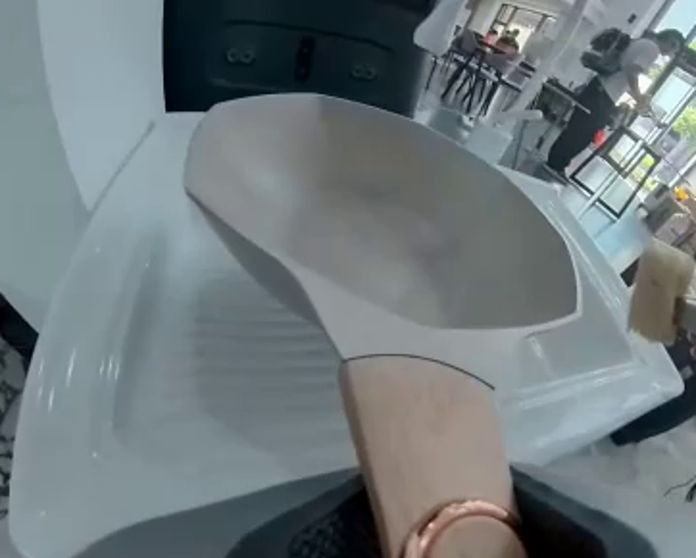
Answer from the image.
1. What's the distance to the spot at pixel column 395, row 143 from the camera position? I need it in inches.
10.2
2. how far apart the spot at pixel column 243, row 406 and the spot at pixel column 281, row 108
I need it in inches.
9.2
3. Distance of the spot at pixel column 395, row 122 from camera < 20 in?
yes
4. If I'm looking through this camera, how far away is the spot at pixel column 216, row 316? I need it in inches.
10.5
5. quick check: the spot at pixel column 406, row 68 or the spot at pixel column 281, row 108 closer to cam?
spot at pixel column 281, row 108
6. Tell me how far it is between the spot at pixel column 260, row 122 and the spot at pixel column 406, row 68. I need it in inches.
19.6
